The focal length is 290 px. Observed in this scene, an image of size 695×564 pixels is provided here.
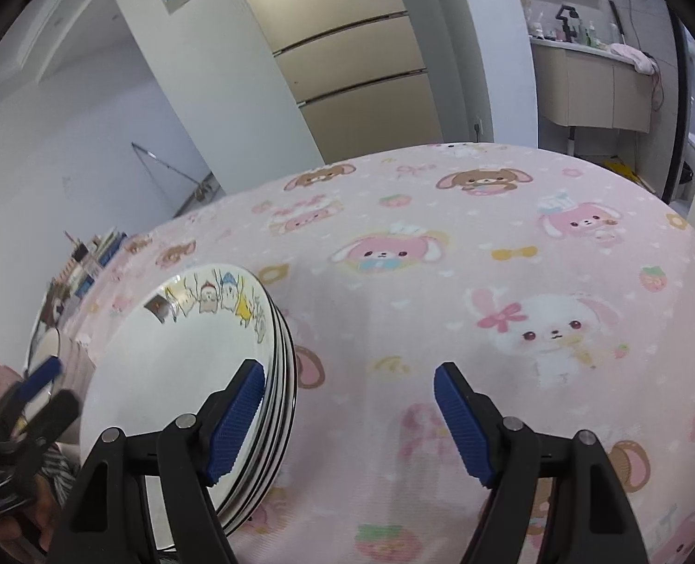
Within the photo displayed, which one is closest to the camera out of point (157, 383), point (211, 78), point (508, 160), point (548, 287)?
point (548, 287)

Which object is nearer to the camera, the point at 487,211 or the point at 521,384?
the point at 521,384

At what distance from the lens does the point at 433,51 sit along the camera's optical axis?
43.37 inches

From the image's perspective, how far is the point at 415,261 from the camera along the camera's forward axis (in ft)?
0.666

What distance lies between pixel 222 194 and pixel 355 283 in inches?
116.49

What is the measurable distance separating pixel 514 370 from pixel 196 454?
0.147m

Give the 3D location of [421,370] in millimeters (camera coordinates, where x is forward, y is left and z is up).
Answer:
(146, -40, -48)

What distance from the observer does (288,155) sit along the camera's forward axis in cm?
168.1

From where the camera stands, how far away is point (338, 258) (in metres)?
0.233

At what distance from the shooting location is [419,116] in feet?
3.163

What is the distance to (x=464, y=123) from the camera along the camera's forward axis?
1403mm

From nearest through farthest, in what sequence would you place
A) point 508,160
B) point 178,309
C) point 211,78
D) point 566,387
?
point 566,387
point 178,309
point 508,160
point 211,78

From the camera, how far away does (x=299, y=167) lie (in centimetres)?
175.0

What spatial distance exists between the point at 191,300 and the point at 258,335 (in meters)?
0.091

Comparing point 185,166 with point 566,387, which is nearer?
point 566,387

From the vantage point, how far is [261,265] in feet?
0.864

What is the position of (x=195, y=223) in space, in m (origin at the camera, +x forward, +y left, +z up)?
(0.414, 0.250, 0.097)

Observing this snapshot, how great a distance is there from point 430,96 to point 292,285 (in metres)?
1.042

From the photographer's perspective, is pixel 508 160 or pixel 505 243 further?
pixel 508 160

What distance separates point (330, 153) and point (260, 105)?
73.1 centimetres

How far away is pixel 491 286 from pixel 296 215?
21.9 centimetres

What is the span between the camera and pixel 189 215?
45.9 centimetres

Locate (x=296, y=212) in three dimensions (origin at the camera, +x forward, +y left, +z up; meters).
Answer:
(0.311, 0.057, 0.078)
